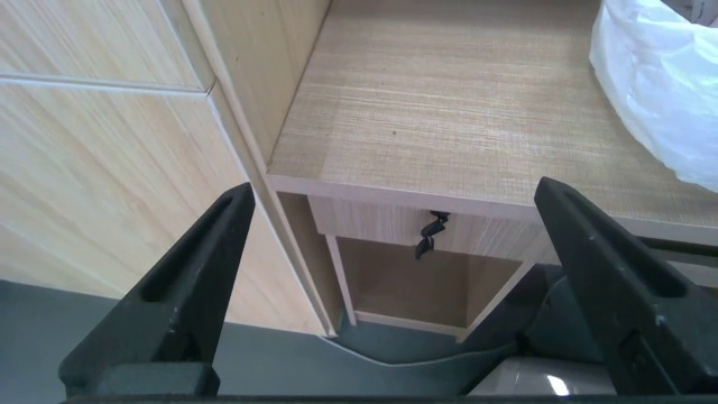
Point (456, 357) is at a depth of 88.3 cm.
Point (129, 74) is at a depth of 24.1 cm.
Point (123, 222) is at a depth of 44.6 cm.
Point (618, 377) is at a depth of 8.6 cm.
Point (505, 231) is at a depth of 37.9 cm.
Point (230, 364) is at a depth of 89.7 cm.
